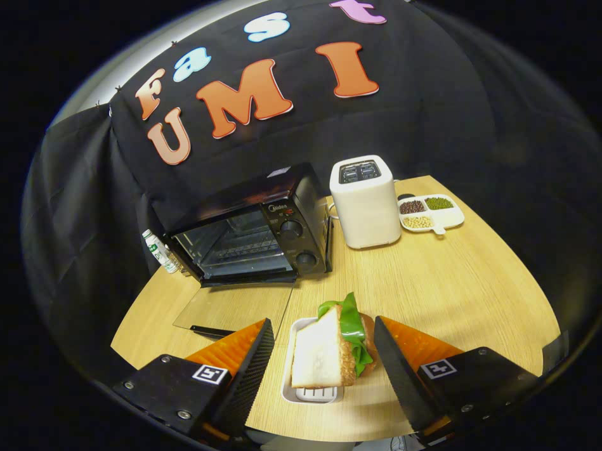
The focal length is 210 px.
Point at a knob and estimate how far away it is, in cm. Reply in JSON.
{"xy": [291, 230], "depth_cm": 30.5}
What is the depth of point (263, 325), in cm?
12.7
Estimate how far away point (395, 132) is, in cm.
58.8
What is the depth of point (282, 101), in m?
0.55
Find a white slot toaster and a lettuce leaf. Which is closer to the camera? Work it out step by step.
White slot toaster: pixel (361, 183), depth ≈ 33.6 cm
Lettuce leaf: pixel (353, 332), depth ≈ 17.8 cm
Depths: 17.8 < 33.6
Closer to the camera: lettuce leaf
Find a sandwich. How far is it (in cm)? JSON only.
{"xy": [353, 357], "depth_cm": 16.9}
